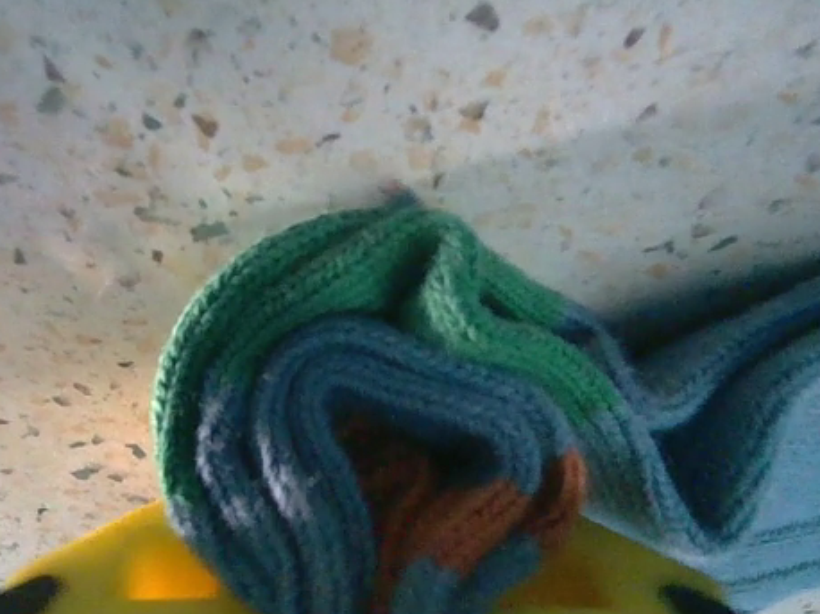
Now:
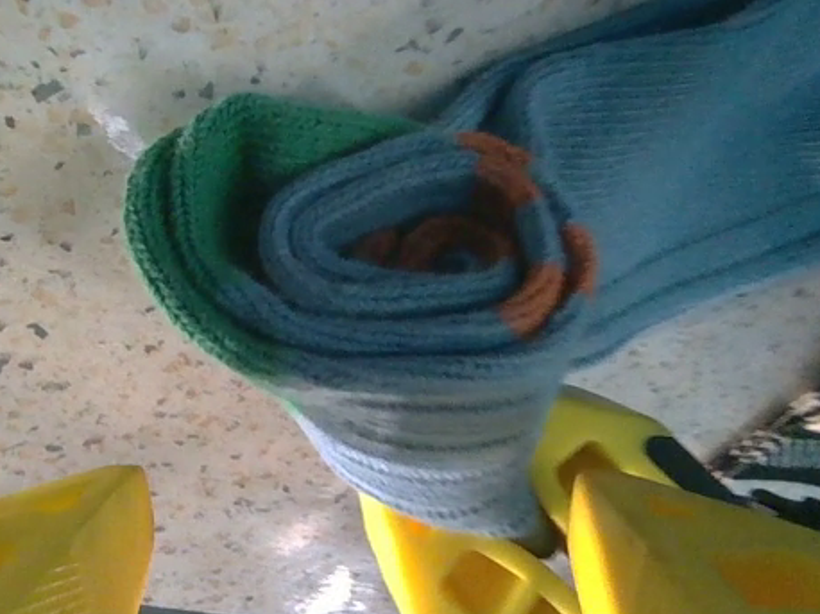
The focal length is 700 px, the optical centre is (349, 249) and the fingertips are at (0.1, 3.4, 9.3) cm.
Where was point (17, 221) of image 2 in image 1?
[140, 350]
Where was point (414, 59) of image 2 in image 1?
[663, 262]
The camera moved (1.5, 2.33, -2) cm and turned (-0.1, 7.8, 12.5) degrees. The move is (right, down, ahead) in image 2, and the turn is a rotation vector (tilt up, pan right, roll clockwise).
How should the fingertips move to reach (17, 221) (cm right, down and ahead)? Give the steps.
Match in image 1: (140, 350)
Lens distortion: small
Without the rotation = (140, 350) rotated by (0.1, -7.8, -12.5) degrees = (61, 409)
Parallax in y = 409 - 221 = 188 px
Pixels from centre = 409 - 249 = 160 px
Depth = (focal length × move down - pixels from centre × move ahead) / parallax = (700 × 2.33 - 160 × (-2)) / 188 = (1631 - (-320)) / 188 = 1951 / 188 = 10.4 cm
Right of the camera = (x - centre x) × depth / focal length = (17 - 349) × 10.4 / 700 = -4.9 cm
Down from the camera = (y - centre y) × depth / focal length = (221 - 249) × 10.4 / 700 = -0.4 cm
Offset = (right, down, depth) - fingertips = (-4.9, -0.4, 10.4) - (0.1, 3.4, 9.3) = (-5.0, -3.8, 1.1) cm
Is that point where the fingertips would close? no
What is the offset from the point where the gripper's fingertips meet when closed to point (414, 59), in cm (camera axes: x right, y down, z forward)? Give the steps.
Match in image 1: (663, 262)
Lens distortion: small
Without the rotation = (663, 262) rotated by (0.1, -7.8, -12.5) degrees = (551, 205)
Parallax in y = 205 - 59 = 146 px
Pixels from centre = 205 - 249 = -44 px
Depth = (focal length × move down - pixels from centre × move ahead) / parallax = (700 × 2.33 - (-44) × (-2)) / 146 = (1631 - 88) / 146 = 1543 / 146 = 10.6 cm
Right of the camera = (x - centre x) × depth / focal length = (414 - 349) × 10.6 / 700 = 1.0 cm
Down from the camera = (y - centre y) × depth / focal length = (59 - 249) × 10.6 / 700 = -2.9 cm
Offset = (right, down, depth) - fingertips = (1.0, -2.9, 10.6) - (0.1, 3.4, 9.3) = (0.9, -6.3, 1.3) cm
Is that point where the fingertips would close? no
